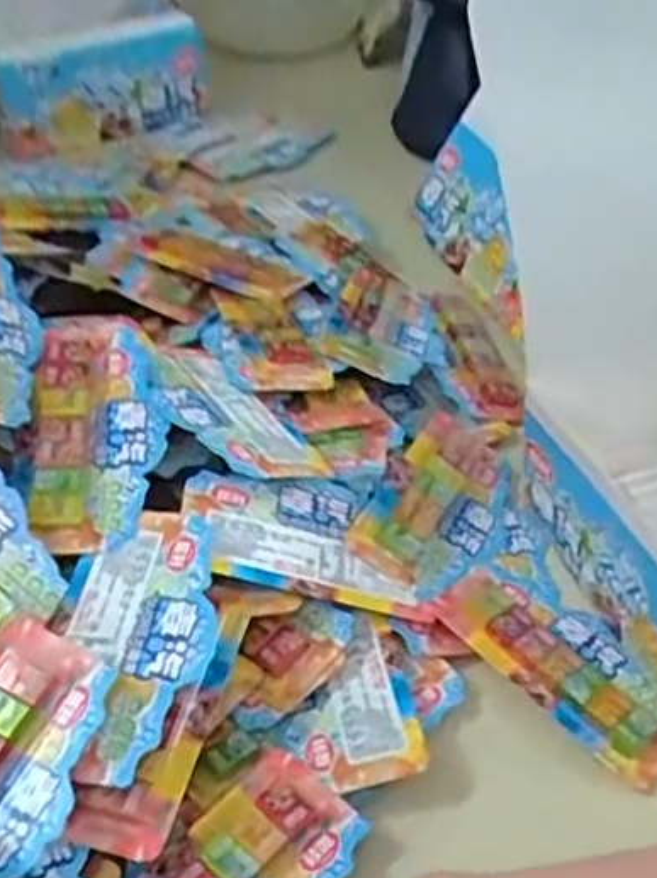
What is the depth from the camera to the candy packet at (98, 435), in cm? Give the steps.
Edge pixels: (105, 317), (92, 551)
Physical size across the line of sight ≈ 12.8 cm
Size in the image = √((105 - 92)² + (551 - 317)²) = 234 px
Focal length ≈ 960 px
Distance = focal length · physical size / size in the image = 960 · 12.8 / 234 = 52.5 cm
